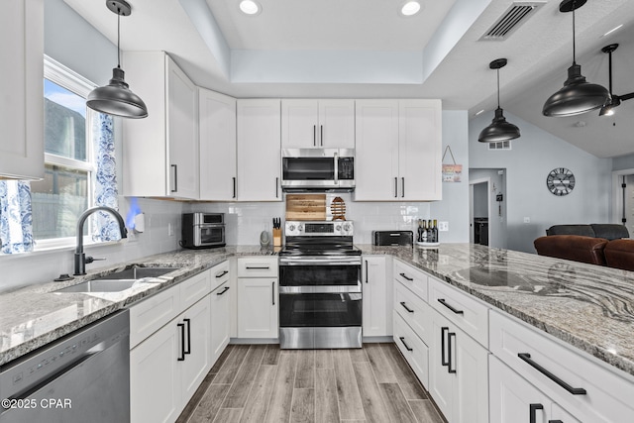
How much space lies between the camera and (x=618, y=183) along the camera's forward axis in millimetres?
6672

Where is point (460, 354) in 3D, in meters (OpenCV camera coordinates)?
(0.73, 0.73, 1.51)

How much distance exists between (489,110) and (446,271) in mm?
5520

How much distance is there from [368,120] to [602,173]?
6920 millimetres

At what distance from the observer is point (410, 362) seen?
7.45 ft

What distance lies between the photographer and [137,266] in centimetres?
204

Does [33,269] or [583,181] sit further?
[583,181]

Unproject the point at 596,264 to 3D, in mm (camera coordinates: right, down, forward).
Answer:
(3047, 572, 3232)

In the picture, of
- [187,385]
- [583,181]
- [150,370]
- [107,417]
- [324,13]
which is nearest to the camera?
[107,417]

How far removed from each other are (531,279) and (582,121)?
627cm

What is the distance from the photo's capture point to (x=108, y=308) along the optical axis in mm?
1116

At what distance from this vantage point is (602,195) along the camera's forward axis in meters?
6.71

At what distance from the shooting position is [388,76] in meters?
2.72

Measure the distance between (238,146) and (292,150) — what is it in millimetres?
580

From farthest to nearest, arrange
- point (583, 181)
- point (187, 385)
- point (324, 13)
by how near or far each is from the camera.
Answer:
point (583, 181), point (324, 13), point (187, 385)

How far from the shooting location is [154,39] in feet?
6.70

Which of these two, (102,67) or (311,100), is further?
(311,100)

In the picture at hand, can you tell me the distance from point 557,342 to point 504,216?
21.5ft

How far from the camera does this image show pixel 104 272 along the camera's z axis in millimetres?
1745

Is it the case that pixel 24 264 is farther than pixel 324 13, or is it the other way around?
pixel 324 13

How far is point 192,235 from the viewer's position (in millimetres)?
2855

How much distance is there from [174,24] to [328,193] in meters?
2.09

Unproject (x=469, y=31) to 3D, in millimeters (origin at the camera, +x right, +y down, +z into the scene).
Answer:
(986, -1169, 1925)
